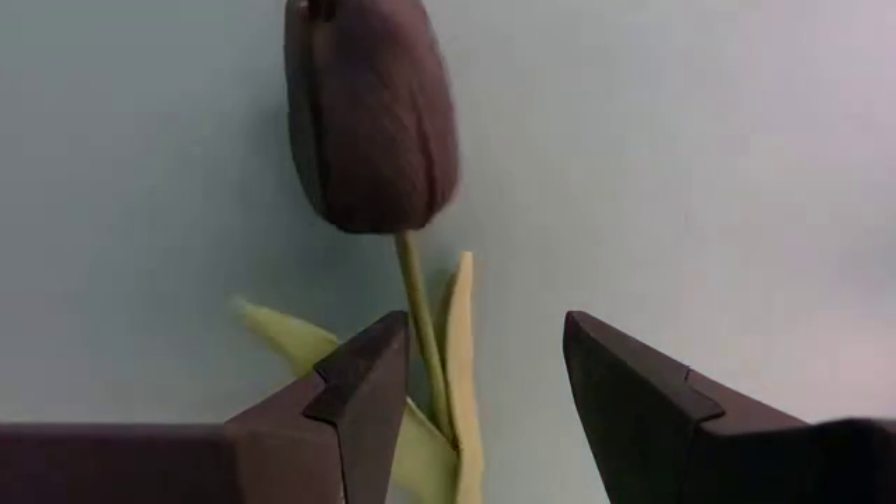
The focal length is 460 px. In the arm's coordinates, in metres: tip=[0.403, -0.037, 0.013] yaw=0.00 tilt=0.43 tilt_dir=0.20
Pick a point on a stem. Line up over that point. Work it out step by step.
Stem: pixel (409, 261)
Going straight down, the gripper lands at: (461, 309)
Offset right in the picture ~ -0.015 m
Offset up in the picture ~ 0.016 m
Picture right, in the arm's axes = (cos(yaw), sin(yaw)) = (cos(0.00), sin(0.00)) = (1.000, 0.000)
Picture up, in the arm's axes = (-sin(yaw), cos(yaw)) = (0.000, 1.000)
Move = offset right * picture right + offset up * picture up = -0.015 * (1.000, 0.000) + 0.016 * (0.000, 1.000) = (-0.015, 0.016) m
New position = tip + move = (0.403, -0.037) + (-0.015, 0.016) = (0.388, -0.021) m
Length of the move = sqrt((-0.015)**2 + 0.016**2) = 0.022 m
Lined up before the move (within 0.02 m)? 0.022 >= 0.02, so no
